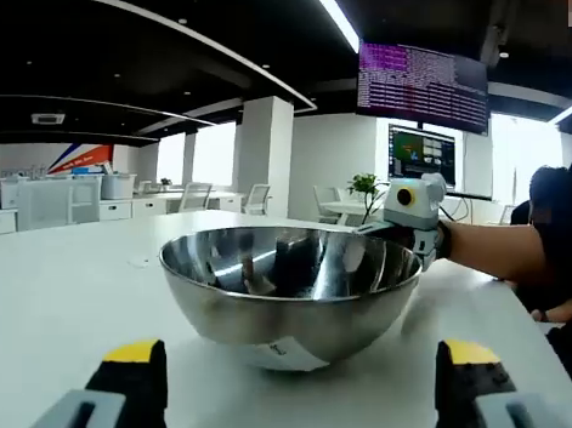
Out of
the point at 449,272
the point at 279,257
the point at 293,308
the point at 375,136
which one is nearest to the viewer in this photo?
the point at 293,308

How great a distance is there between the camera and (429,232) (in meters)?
0.31

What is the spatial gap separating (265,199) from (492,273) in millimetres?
3568

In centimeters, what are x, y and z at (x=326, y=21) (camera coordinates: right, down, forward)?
(42.3, -227.8, 236.2)

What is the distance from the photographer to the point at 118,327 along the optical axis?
0.20 meters

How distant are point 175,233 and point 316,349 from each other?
0.65 m

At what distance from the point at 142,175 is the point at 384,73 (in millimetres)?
6926

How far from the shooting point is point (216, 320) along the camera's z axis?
0.386ft

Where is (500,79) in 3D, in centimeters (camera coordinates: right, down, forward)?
(336.7, -222.9, 256.6)

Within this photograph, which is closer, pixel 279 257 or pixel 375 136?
pixel 279 257

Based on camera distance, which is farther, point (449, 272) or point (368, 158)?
point (368, 158)

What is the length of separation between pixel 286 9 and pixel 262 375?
3125 mm

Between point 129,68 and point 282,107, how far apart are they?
9.369 feet

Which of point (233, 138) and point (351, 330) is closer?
point (351, 330)

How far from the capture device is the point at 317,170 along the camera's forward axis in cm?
505.3

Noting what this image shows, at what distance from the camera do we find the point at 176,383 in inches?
5.63

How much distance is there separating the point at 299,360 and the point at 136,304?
0.751 ft

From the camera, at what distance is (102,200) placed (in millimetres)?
1919

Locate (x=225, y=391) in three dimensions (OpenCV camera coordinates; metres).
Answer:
(-0.045, 0.122, 0.144)

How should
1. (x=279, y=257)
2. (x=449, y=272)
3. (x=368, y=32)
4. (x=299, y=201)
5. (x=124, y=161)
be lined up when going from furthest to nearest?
(x=124, y=161) > (x=299, y=201) > (x=368, y=32) > (x=449, y=272) > (x=279, y=257)

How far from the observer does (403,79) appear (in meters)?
0.86

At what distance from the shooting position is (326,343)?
0.12 meters

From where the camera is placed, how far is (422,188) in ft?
1.00
